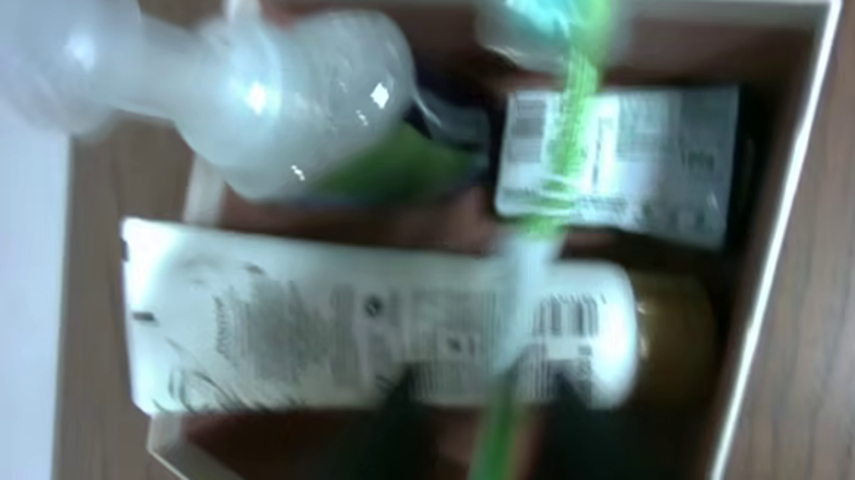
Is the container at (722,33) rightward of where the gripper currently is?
yes
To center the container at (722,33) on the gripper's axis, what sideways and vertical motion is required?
right 6.5 centimeters and up 6.1 centimeters
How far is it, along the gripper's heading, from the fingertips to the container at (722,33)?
5.9 centimeters
